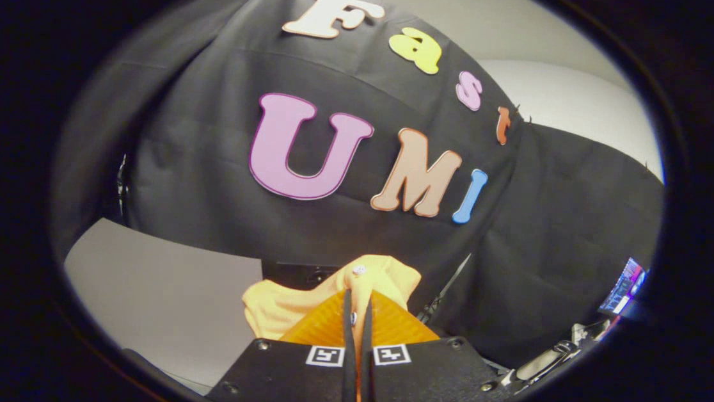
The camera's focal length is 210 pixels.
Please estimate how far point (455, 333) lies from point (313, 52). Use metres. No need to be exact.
1.78m
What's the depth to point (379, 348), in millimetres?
65mm
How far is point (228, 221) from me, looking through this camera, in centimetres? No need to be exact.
49cm
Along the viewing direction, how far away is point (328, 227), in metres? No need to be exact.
0.61m
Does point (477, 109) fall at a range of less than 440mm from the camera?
no
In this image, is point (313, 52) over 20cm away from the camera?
yes
